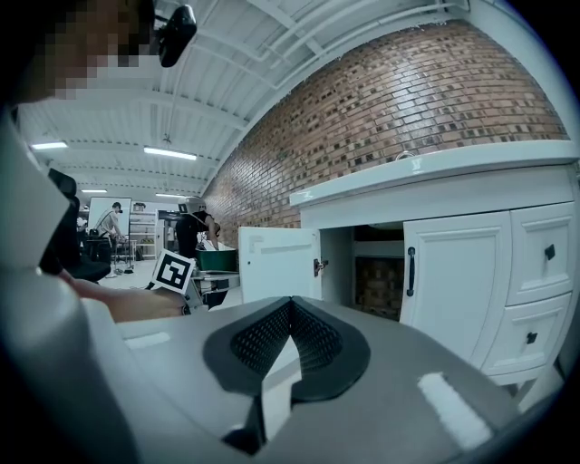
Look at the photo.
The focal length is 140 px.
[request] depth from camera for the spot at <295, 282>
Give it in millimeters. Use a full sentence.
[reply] In camera coordinates, the spot at <295, 282> has a depth of 395 mm.
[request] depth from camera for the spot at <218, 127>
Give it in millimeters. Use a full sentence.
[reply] In camera coordinates, the spot at <218, 127> has a depth of 2241 mm.
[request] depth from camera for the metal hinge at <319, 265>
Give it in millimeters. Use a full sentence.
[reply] In camera coordinates, the metal hinge at <319, 265> has a depth of 477 mm.
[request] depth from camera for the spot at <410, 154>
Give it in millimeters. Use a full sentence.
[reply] In camera coordinates, the spot at <410, 154> has a depth of 553 mm.
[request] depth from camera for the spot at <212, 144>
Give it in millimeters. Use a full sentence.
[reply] In camera coordinates, the spot at <212, 144> has a depth of 2710 mm.
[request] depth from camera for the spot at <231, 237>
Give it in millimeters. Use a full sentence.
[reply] In camera coordinates, the spot at <231, 237> has a depth of 2287 mm.
